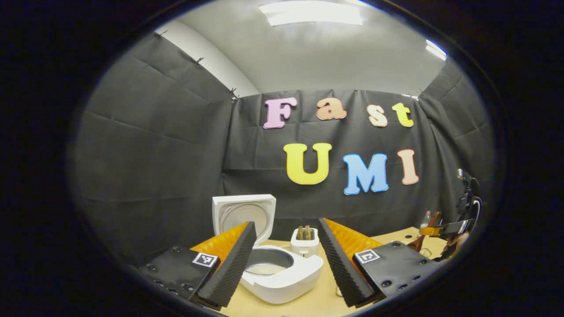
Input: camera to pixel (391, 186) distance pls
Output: 31.1 inches
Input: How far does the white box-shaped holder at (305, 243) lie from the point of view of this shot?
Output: 20.9 inches
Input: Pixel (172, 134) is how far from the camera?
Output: 26.5 inches
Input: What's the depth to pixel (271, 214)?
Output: 21.7 inches
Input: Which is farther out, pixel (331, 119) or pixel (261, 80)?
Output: Pixel (261, 80)
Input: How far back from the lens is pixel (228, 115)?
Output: 52.3 inches
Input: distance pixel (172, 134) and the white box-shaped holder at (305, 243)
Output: 39.9 inches
